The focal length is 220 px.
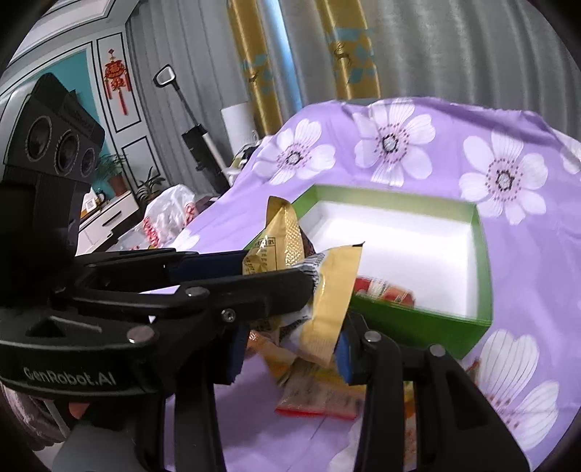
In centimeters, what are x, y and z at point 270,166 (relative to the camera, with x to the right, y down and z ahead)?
(-6.3, -20.7, 62.6)

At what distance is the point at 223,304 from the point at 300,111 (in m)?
0.731

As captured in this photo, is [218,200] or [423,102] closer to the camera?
[423,102]

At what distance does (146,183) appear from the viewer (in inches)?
75.39

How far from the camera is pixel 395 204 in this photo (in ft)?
1.019

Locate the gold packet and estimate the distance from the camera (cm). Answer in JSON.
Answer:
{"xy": [283, 232], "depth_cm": 11.0}

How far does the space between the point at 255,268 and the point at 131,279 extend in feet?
0.225

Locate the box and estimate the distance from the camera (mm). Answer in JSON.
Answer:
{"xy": [483, 254], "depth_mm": 172}

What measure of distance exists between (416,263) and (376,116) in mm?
391

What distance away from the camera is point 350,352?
69mm

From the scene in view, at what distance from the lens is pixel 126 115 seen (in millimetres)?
1549

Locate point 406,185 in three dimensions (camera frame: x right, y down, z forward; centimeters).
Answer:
(27.9, -12.5, 48.2)

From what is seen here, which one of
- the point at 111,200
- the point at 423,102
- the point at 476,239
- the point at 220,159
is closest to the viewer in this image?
the point at 476,239

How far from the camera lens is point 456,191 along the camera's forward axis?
0.390m

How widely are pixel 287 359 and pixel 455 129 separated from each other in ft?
1.787

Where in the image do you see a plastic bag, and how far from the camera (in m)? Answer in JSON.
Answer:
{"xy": [167, 214], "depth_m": 0.750}

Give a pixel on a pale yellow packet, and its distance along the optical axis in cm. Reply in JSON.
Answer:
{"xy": [327, 309], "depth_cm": 8.4}

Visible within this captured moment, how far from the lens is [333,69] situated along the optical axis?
0.810 meters

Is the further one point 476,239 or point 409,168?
point 409,168

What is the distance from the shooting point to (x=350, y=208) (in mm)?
362

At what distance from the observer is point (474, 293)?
180 millimetres
